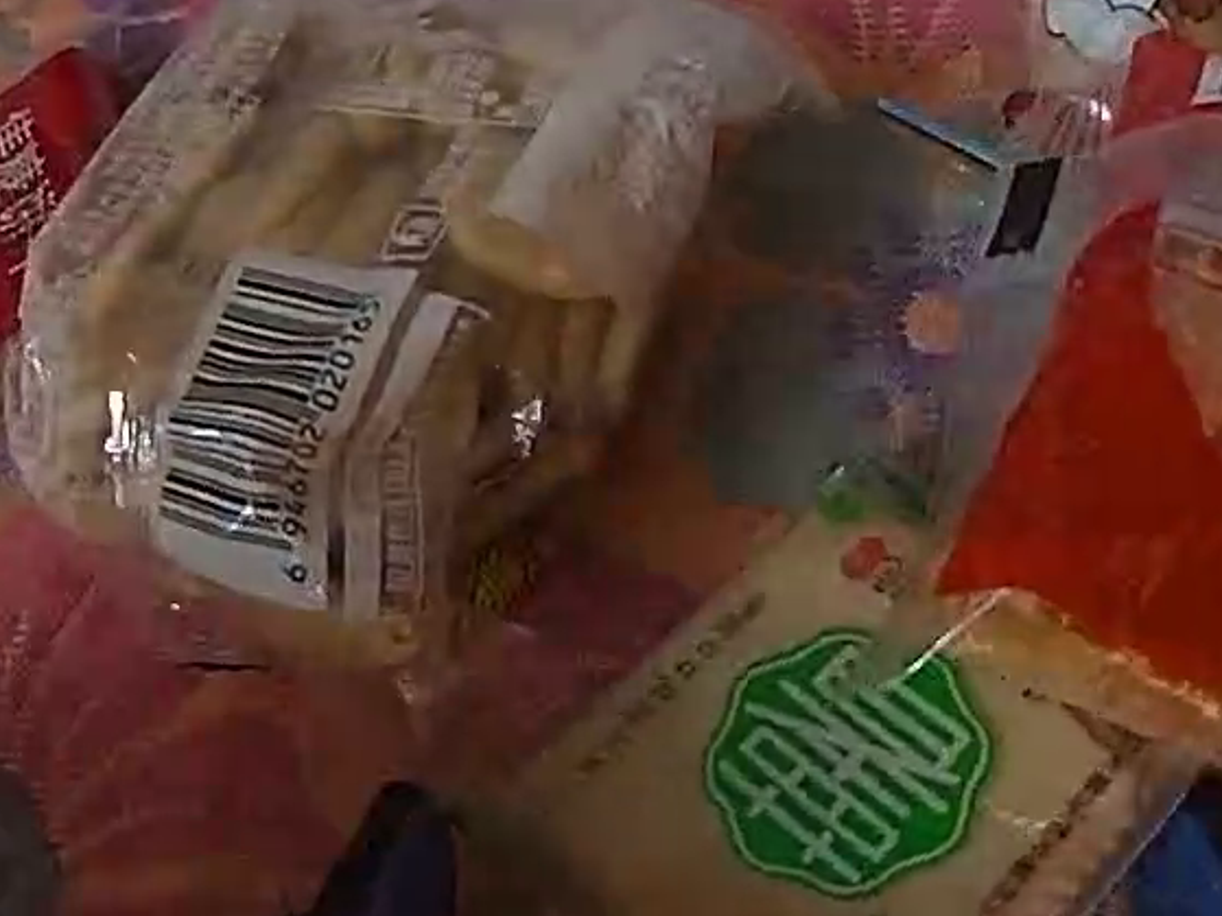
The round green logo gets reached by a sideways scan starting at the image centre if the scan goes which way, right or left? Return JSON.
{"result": "right"}
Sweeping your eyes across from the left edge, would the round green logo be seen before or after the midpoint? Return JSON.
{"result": "after"}
